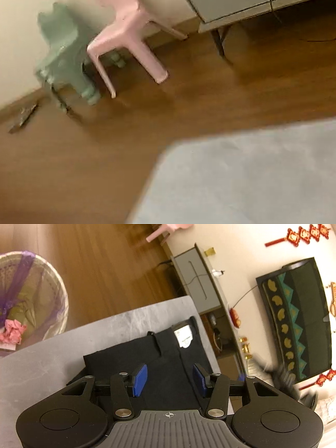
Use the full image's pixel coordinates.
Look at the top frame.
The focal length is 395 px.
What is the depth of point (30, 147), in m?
2.283
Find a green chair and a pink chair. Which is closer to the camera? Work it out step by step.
Green chair: at (60, 49), depth ≈ 211.2 cm
Pink chair: at (125, 19), depth ≈ 182.6 cm
Comparison: 182.6 < 211.2
Closer: pink chair
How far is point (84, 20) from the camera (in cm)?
216.7
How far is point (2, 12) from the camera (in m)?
2.328
